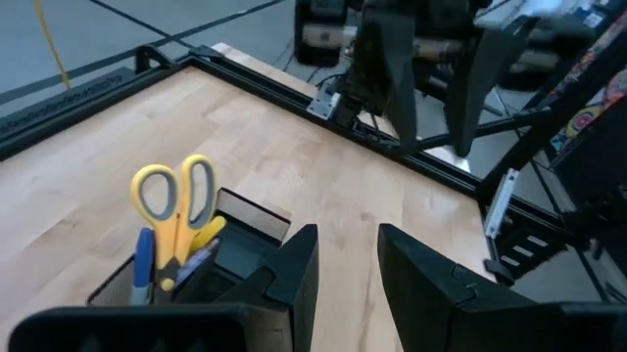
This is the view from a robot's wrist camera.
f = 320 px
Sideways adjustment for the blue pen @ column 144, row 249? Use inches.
5.6 inches to the left
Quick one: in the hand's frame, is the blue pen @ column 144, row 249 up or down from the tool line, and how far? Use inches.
3.1 inches down
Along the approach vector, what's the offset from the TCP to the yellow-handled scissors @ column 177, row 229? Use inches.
5.7 inches
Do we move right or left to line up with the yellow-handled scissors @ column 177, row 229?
left
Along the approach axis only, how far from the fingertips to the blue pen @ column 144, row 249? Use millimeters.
114 millimeters
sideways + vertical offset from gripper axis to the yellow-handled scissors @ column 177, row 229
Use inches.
5.1 inches to the left, 3.1 inches down
